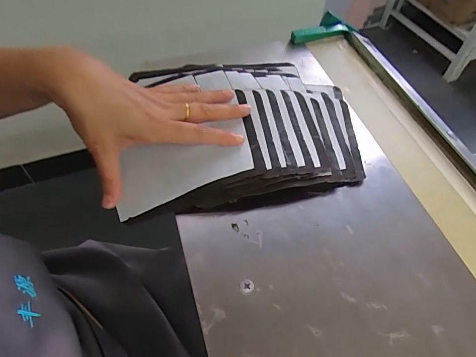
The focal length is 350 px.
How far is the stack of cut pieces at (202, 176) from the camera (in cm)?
37.9
